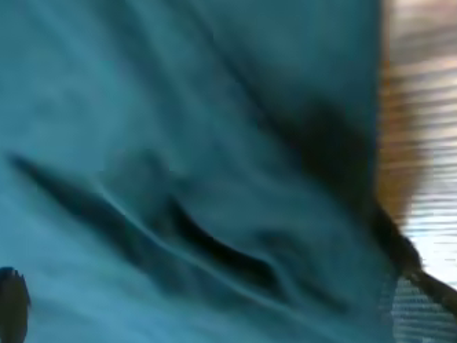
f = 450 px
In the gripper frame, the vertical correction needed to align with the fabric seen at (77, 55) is 3 cm up.
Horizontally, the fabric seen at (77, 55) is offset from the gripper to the left.
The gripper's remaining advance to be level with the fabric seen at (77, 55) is 8 cm.
